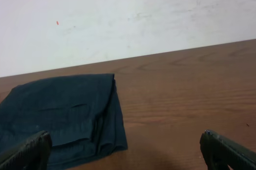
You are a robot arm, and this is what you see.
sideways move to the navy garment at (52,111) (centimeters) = left by 14.3
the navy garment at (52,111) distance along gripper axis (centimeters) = 17.9
